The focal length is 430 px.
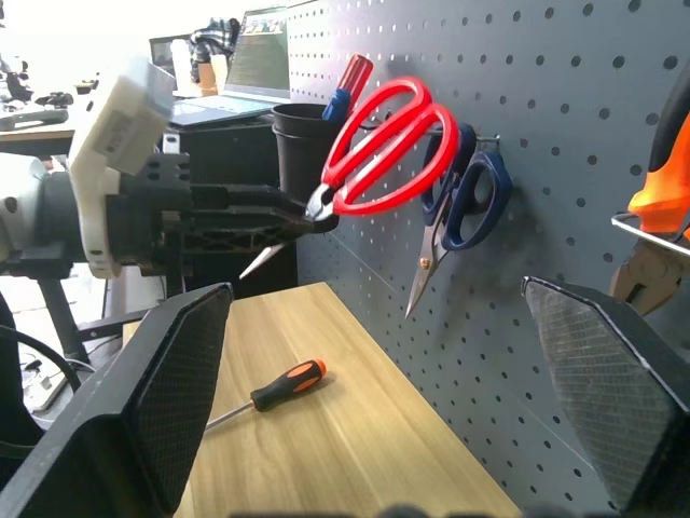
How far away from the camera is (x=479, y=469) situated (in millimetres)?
353

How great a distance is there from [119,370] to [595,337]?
0.08 metres

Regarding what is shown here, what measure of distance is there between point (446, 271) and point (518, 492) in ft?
0.58

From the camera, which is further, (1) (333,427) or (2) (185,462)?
(1) (333,427)

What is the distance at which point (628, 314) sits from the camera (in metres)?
0.08

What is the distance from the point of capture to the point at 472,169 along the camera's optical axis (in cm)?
25.2

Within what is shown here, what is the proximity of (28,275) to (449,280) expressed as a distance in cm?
28.1

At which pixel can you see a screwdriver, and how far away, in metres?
(268, 393), 0.415 metres

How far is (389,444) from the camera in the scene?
14.82 inches

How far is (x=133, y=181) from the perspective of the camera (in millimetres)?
206

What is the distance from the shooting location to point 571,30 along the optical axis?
0.21m

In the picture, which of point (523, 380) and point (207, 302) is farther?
point (523, 380)

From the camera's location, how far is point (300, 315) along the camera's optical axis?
0.56 meters

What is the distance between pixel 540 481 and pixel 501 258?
0.16 metres

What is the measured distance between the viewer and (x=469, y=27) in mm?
276

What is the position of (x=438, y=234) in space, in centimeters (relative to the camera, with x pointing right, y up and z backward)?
(6.9, 1.7, -30.0)

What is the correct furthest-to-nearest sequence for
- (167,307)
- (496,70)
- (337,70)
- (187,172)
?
(337,70) > (496,70) > (187,172) > (167,307)

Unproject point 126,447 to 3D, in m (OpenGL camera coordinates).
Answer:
(-0.031, -0.027, -0.061)
